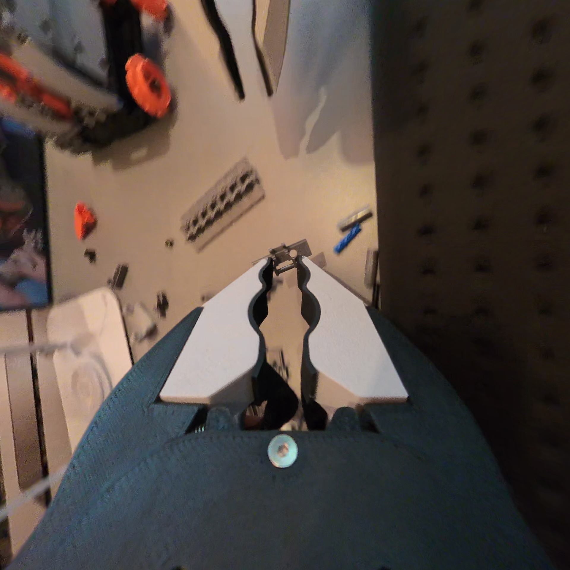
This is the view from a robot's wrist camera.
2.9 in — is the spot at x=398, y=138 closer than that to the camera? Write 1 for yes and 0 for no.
0

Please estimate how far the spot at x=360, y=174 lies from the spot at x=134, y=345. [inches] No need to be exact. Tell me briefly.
approx 11 in

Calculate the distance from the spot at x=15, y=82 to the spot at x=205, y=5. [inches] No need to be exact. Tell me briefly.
roughly 7 in

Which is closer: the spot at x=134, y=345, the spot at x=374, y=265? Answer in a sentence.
It's the spot at x=374, y=265.

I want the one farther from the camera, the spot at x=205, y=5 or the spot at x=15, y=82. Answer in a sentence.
The spot at x=15, y=82 is deeper.

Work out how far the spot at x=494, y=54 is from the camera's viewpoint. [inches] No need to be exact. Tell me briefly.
5 in, roughly.

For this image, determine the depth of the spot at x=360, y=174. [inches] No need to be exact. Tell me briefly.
Approximately 6 in.

